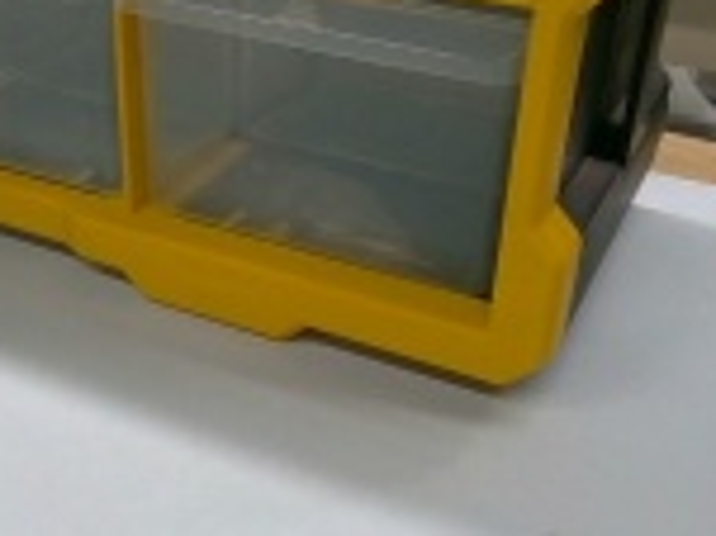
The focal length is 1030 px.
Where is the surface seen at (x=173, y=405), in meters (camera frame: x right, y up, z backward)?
(-0.051, -0.037, -0.276)

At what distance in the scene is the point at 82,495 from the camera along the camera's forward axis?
0.244 metres

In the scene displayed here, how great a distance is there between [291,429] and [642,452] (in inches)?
3.56

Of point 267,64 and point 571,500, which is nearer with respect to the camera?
point 571,500

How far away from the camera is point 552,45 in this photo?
23.5 centimetres

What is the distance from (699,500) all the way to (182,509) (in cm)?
12.5

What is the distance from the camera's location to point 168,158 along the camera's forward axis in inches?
12.25

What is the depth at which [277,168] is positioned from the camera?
11.73 inches

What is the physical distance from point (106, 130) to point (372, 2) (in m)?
0.109

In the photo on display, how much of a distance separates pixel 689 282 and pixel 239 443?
16.6cm

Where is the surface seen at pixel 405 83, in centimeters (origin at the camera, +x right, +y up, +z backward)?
(1.2, 4.7, -26.8)

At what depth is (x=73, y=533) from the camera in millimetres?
234

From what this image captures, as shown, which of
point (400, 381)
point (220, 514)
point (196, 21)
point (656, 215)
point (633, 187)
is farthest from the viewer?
point (656, 215)

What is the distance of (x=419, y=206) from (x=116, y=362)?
0.318ft

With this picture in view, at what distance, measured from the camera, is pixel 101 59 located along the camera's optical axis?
0.307 metres

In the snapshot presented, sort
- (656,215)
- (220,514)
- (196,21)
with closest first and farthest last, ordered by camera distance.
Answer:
(220,514)
(196,21)
(656,215)

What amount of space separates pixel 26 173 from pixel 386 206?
0.132m

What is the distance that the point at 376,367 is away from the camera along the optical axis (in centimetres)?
29.7

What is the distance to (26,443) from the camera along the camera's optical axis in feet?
0.852

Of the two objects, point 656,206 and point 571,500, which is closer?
point 571,500

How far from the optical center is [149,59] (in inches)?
11.65

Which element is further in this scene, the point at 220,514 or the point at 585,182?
the point at 585,182

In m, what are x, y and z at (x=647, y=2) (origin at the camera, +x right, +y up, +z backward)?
(0.081, 0.075, -0.302)
